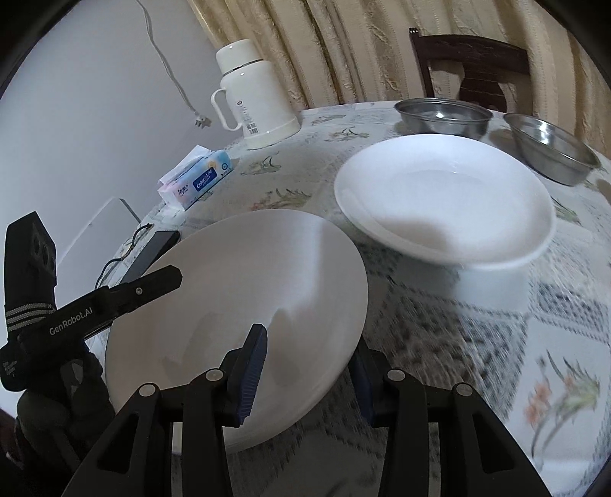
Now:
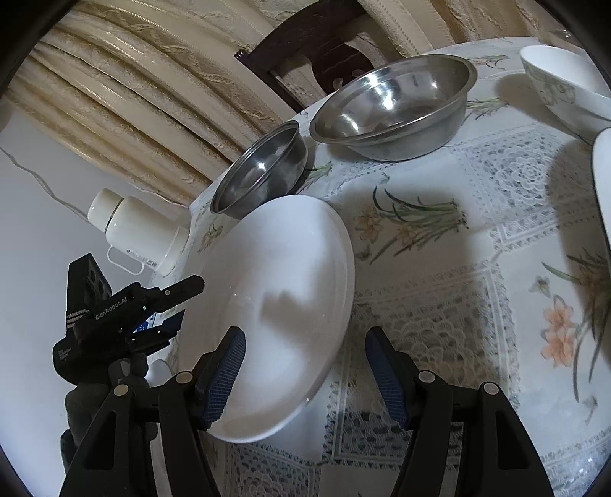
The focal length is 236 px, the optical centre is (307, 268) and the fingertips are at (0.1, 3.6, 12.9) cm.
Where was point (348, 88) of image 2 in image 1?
[526, 118]
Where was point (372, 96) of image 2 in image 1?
[536, 133]
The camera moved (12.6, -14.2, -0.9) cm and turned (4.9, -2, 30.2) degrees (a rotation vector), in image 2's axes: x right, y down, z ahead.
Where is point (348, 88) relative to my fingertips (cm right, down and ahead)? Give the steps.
In image 1: (526, 118)
Lens distortion: too large to triangulate
Depth by eye ≈ 19.3 cm
Right of the camera ≈ 4.4 cm
Down from the camera ≈ -19.1 cm
Offset = (right, down, depth) − fingertips = (4.4, -19.1, 19.3) − (0.1, 3.6, 12.9) = (4.3, -22.7, 6.4) cm
Would closing now pinch that exact spot? no
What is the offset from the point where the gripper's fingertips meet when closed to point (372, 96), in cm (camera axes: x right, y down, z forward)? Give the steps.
In image 1: (536, 133)
Lens distortion: too large to triangulate
Depth by eye ≈ 18.7 cm
Right of the camera ≈ 6.6 cm
Down from the camera ≈ -17.7 cm
Offset = (right, down, depth) − fingertips = (6.6, -17.7, 18.7) − (0.1, 3.6, 12.9) = (6.5, -21.3, 5.8) cm
Would closing now pinch that exact spot? no
